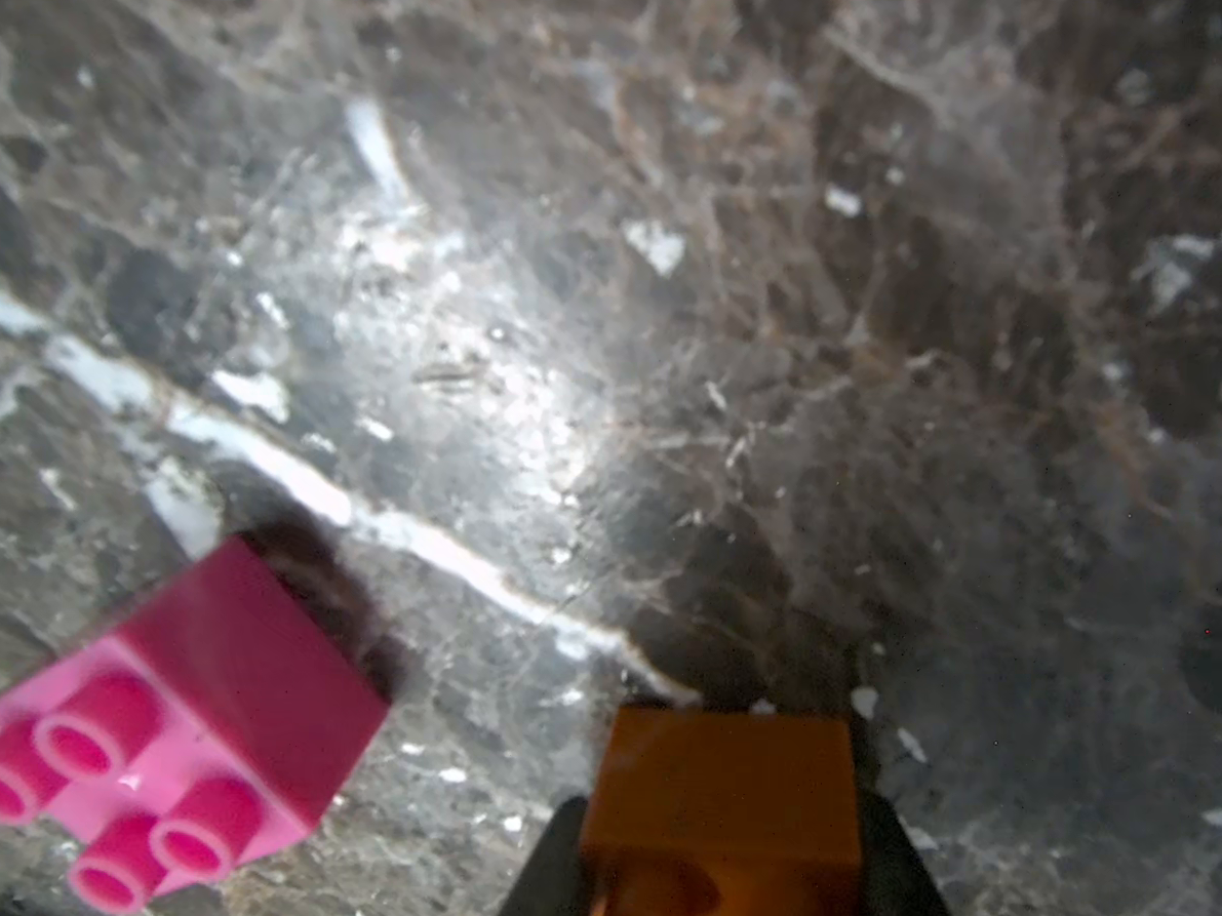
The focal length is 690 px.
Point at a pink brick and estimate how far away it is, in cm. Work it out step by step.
Location: (189, 738)
Edge pixels: (97, 639), (247, 861)
Apparent size = sqrt((247 - 97)^2 + (861 - 639)^2) = 268 px
Physical size: about 2.9 cm
Distance from the camera = focal length * physical size / apparent size = 690 * 2.9 / 268 = 7.5 cm
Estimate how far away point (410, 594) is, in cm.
9.2
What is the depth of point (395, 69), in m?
0.07
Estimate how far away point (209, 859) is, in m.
0.08
